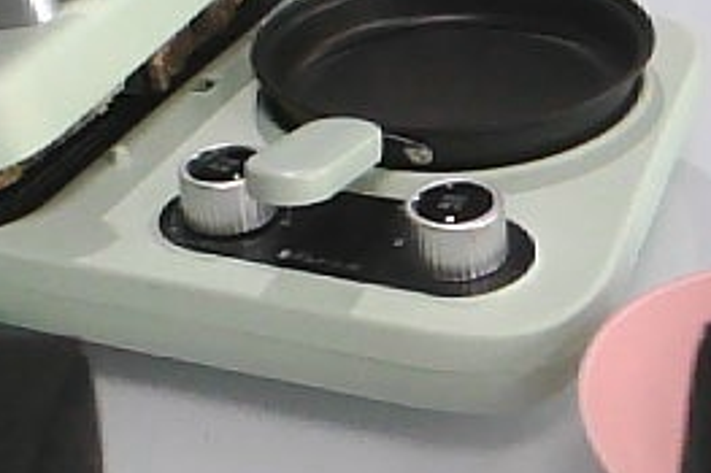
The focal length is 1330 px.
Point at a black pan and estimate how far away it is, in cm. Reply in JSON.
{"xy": [485, 63], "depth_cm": 57.0}
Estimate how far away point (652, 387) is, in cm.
39.4
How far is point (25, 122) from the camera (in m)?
0.45
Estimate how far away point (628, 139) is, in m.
0.49
